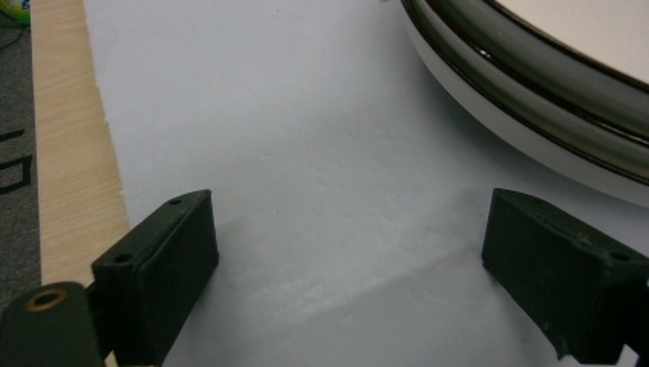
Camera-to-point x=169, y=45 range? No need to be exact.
The depth of point x=169, y=45 is 143 millimeters.
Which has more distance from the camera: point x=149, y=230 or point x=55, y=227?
Of point x=55, y=227 and point x=149, y=230, the one farther from the camera is point x=55, y=227.
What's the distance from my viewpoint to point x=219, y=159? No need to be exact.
Along the camera's viewing axis, point x=219, y=159 is 117 millimeters out.
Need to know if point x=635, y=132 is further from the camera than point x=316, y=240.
no
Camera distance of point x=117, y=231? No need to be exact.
Point x=117, y=231 lies at roughly 120 millimeters from the camera.
